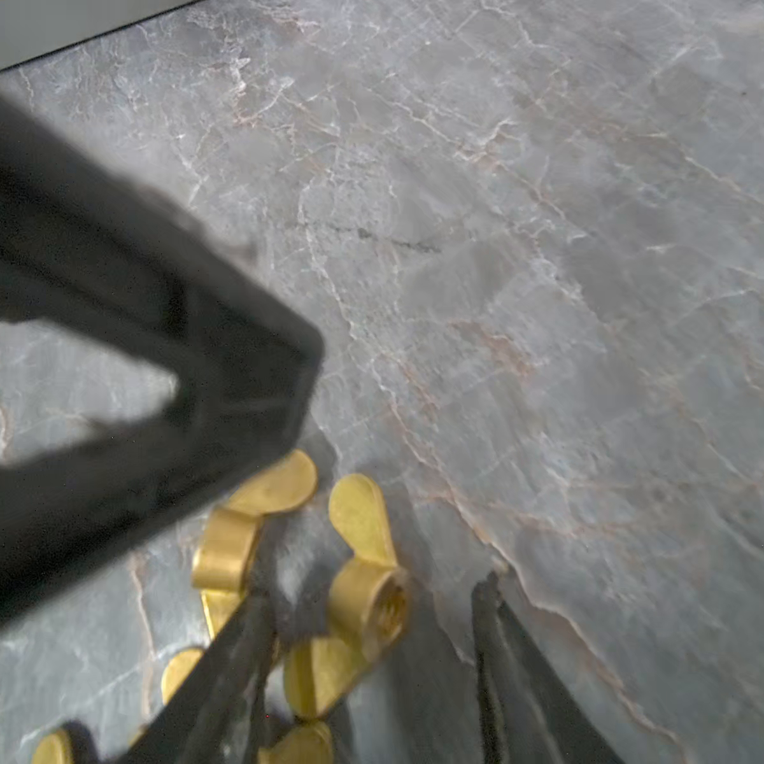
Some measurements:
Prompt: What is the lateral distance, with direction, from the gripper tips to the brass wing nut at <328, 661>? Reply in plain English.
Response: My estimate is 0.3 inches to the left.

